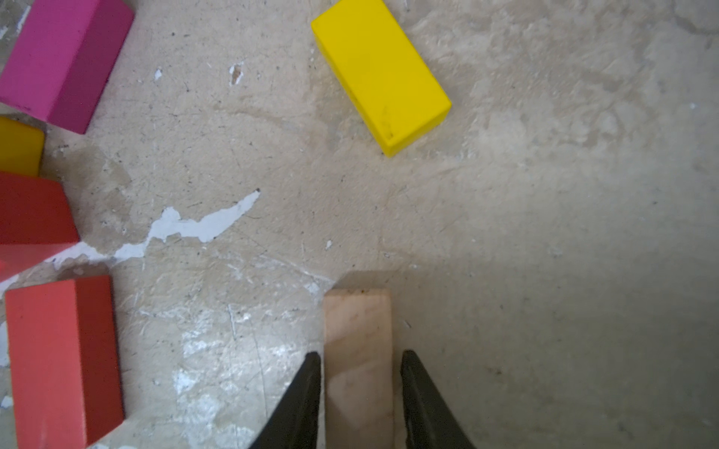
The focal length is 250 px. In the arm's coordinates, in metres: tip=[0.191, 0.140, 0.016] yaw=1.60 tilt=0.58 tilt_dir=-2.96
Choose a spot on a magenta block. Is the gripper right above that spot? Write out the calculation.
Magenta block: at (61, 30)
Spot straight below the gripper: (355, 367)
Offset right in the image ≈ -0.124 m
Offset up in the image ≈ 0.128 m
Image right, in the arm's axes = (cos(yaw), sin(yaw)) = (cos(1.60), sin(1.60)) = (-0.029, 1.000)
Image up, in the arm's axes = (-sin(yaw), cos(yaw)) = (-1.000, -0.029)
Move = offset right × image right + offset up × image up = -0.124 × (-0.029, 1.000) + 0.128 × (-1.000, -0.029) = (-0.124, -0.128) m
Target = tip + move = (0.191, 0.140) + (-0.124, -0.128) = (0.067, 0.012) m
Distance to move = √((-0.124)² + (-0.128)²) = 0.178 m
Lined up (within 0.02 m)? 0.178 ≥ 0.02, so no
